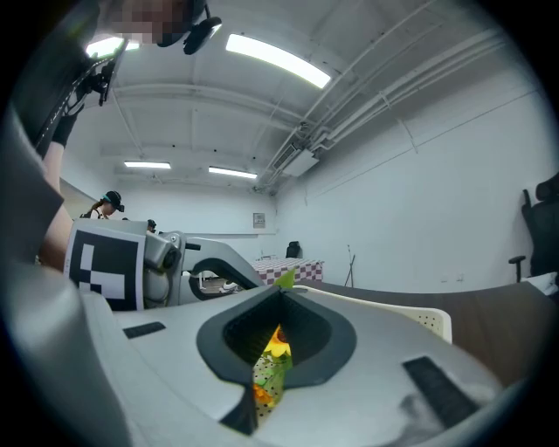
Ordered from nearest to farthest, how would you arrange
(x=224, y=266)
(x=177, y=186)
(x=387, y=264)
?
(x=224, y=266), (x=387, y=264), (x=177, y=186)

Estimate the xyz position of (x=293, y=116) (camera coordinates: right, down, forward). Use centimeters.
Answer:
(24.0, -202.3, 212.9)

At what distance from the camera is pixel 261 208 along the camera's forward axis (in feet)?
15.17

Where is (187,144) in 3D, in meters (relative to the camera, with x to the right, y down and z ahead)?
(-2.151, -1.801, 2.427)

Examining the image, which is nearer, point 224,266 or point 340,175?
point 224,266

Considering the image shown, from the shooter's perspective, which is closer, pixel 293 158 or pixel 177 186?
pixel 293 158

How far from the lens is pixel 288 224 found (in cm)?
399.1

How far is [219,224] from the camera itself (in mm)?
3875

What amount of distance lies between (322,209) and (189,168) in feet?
12.06

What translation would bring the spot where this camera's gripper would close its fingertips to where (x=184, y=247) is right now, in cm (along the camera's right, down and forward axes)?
(-9.3, -2.7, 1.3)

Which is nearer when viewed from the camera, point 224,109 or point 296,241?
point 224,109

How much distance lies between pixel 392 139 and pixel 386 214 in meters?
1.16

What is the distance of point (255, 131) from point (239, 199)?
91.59 inches

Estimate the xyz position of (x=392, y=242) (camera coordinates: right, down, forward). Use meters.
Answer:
(1.592, 0.284, 1.541)

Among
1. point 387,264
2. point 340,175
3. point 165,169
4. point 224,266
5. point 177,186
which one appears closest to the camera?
point 224,266

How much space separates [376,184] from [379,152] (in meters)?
0.53

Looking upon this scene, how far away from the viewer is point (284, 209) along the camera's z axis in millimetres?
4241

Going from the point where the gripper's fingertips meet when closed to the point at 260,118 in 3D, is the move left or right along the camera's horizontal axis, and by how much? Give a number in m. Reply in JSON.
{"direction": "left", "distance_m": 0.343}

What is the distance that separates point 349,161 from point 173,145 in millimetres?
3838

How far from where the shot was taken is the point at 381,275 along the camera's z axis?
164.7 centimetres

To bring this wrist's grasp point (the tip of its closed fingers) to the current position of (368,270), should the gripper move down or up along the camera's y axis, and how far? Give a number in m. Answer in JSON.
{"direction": "down", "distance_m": 0.724}

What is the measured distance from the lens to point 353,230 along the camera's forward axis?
2.14 m

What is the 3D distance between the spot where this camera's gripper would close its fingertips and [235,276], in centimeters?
5.9

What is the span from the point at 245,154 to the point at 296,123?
1.47 meters

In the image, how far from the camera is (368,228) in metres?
1.89

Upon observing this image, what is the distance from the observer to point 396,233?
148.9cm

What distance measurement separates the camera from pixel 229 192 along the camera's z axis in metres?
4.13
